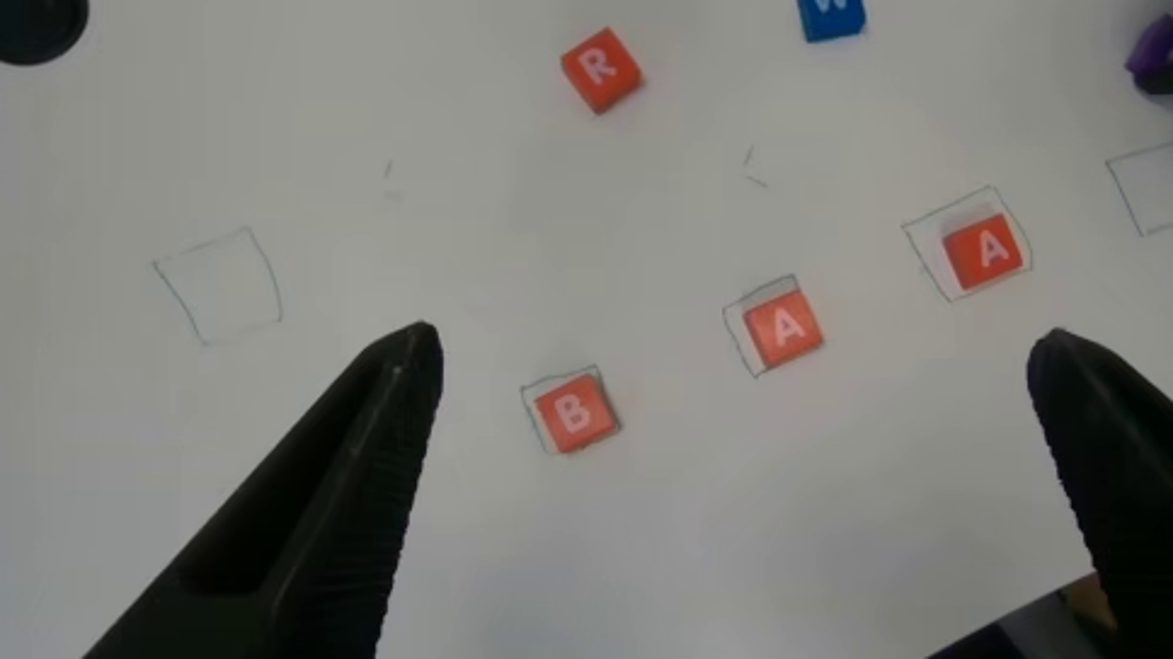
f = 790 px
### What depth would a depth sensor at the camera report for the block at [599, 66]? Roughly is fine.
Its depth is about 39 centimeters.

### how wide would u say the block at [599, 66] is
Roughly is fine.
It's about 3 centimeters across.

